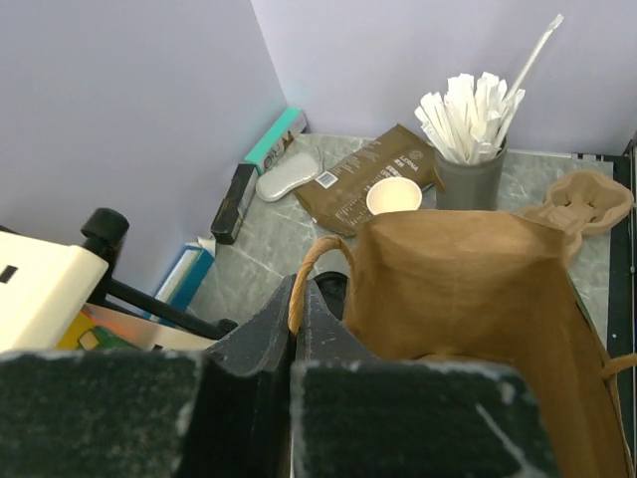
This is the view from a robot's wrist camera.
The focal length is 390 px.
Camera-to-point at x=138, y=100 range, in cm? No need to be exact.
61 cm

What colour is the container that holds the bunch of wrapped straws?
Grey

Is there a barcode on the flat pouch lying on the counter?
Yes

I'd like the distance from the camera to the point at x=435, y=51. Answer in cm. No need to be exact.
71 cm

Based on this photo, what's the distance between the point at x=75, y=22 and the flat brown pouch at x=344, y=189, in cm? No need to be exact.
49 cm

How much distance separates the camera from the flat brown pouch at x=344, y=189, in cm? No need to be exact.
77 cm

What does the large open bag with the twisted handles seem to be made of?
Brown paper

